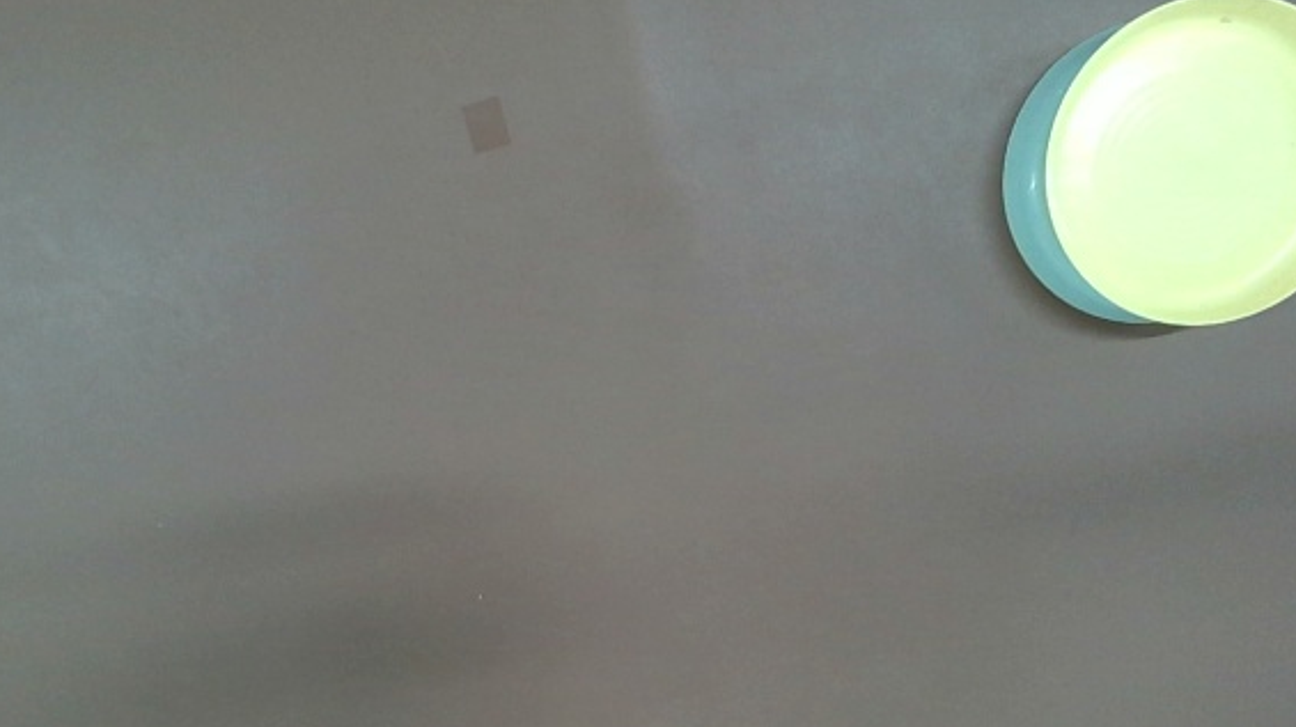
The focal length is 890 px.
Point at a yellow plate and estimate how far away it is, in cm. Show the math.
Location: (1184, 157)
Endpoints: (1177, 1), (1177, 324)
Span in the image = 324 − 1 = 323 px
Actual span ≈ 18.0 cm
Depth = focal length × actual span / span in the image = 890 × 18.0 / 323 = 49.6 cm
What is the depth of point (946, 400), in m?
0.563
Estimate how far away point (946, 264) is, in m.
0.551
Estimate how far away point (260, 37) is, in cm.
54.8
